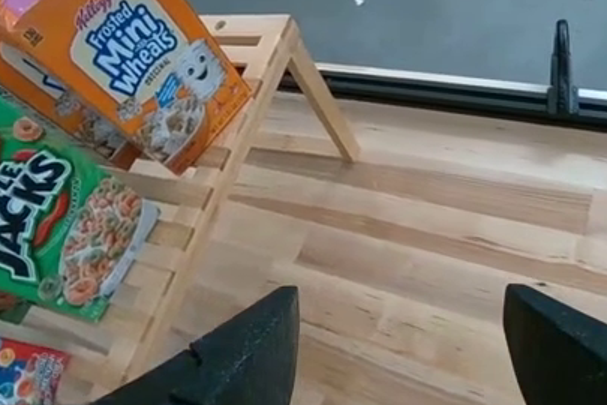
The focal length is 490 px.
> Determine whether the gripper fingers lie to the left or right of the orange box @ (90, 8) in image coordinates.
right
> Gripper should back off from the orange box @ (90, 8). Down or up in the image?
down
